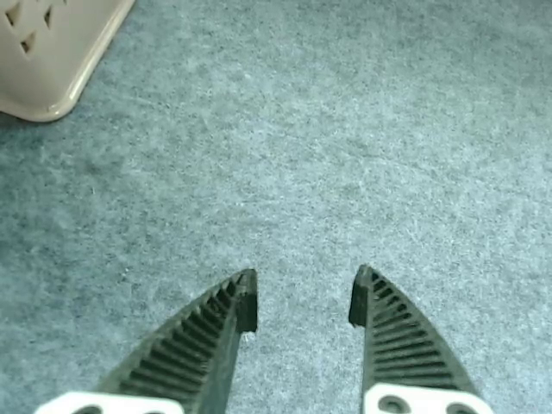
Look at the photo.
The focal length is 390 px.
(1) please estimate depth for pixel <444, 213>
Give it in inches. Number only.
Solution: 9.7
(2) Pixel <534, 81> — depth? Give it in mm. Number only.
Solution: 307
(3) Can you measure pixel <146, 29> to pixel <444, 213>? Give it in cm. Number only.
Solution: 21.8
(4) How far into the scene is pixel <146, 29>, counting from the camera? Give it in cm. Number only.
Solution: 24.2
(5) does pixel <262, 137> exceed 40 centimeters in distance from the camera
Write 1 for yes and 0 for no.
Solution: 0
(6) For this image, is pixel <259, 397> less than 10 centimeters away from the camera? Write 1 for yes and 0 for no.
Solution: 0
